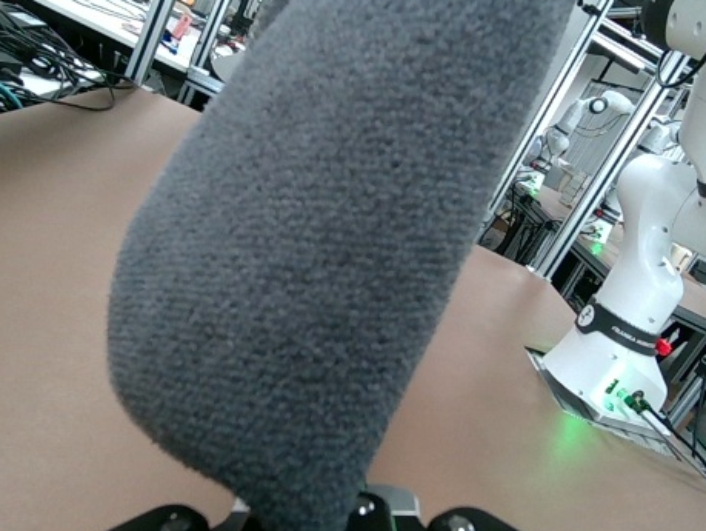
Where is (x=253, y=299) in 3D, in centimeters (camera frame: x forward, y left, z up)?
(9.1, 1.5, -0.5)

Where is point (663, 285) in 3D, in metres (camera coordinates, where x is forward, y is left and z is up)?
(0.982, -0.522, -0.033)

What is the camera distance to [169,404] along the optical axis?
0.305 feet

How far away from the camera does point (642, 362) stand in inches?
39.46

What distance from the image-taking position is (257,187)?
93 millimetres

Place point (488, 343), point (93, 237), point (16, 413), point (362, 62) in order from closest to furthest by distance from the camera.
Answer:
point (362, 62), point (16, 413), point (93, 237), point (488, 343)

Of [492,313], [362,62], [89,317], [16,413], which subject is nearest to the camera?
[362,62]

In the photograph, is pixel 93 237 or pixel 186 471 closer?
pixel 186 471

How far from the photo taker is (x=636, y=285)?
3.256 feet

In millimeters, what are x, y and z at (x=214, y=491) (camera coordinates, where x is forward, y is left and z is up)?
(456, 103, -168)

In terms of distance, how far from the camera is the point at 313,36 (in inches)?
3.68

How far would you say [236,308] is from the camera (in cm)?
9.1

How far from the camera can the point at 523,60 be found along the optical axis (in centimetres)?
8.8

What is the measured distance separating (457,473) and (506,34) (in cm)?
60.2

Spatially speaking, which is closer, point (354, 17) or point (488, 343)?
point (354, 17)

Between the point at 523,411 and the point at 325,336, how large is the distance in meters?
0.80

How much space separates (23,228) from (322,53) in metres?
0.68

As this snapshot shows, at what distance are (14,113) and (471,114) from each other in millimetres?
1062

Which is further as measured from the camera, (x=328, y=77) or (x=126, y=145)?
(x=126, y=145)

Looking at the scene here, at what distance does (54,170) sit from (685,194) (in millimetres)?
955

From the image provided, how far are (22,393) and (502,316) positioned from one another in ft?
2.95

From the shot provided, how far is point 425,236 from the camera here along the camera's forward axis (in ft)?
0.29

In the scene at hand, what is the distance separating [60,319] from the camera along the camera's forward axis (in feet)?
1.82
